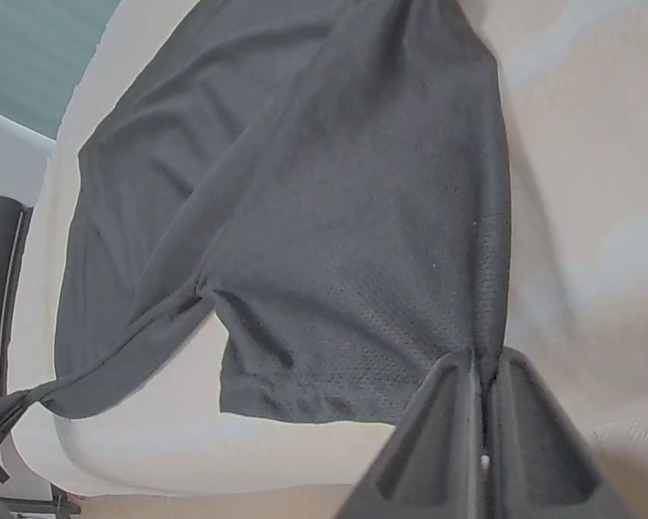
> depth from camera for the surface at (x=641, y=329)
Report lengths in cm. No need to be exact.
9 cm.
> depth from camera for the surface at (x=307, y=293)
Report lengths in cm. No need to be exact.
16 cm.
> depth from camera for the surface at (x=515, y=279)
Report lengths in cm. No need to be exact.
11 cm.
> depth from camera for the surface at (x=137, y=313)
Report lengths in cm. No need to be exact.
26 cm.
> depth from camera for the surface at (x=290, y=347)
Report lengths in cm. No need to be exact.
17 cm.
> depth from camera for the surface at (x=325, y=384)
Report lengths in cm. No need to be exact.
15 cm.
